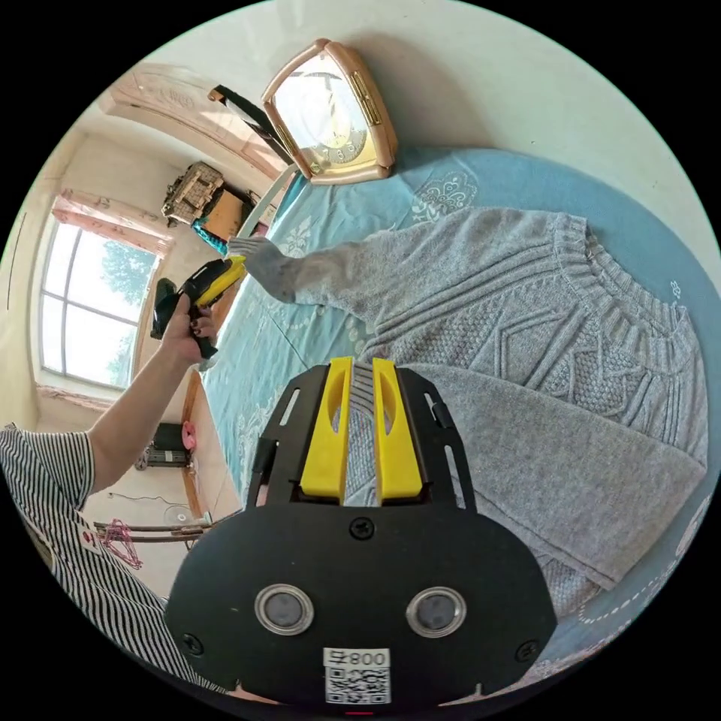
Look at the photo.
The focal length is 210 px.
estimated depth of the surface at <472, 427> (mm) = 216
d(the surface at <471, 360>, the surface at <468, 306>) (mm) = 71
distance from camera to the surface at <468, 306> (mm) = 244
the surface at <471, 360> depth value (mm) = 232
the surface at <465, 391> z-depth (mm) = 228
